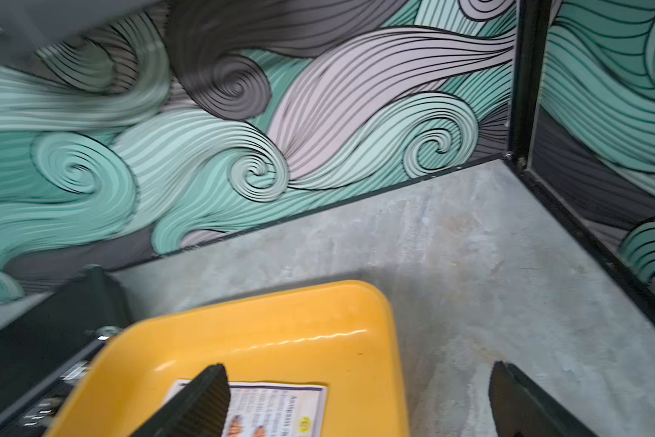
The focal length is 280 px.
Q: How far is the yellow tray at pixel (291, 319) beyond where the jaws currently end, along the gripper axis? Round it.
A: 0.20m
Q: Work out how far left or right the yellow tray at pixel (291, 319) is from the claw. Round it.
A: left 0.08m
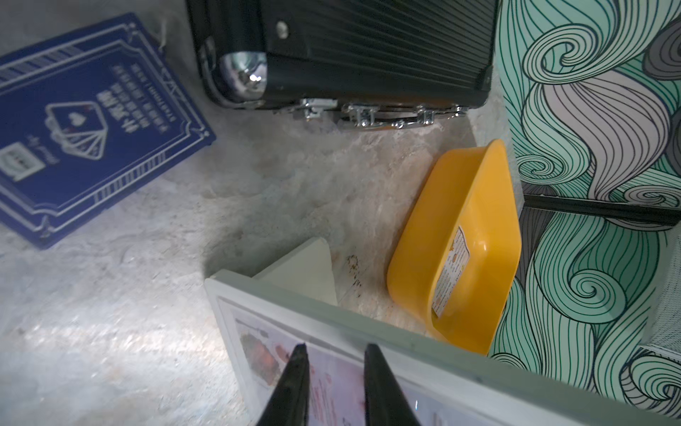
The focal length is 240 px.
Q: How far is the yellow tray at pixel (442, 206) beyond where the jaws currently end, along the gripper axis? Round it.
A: 0.20m
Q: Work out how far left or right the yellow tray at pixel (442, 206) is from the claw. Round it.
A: right 0.13m
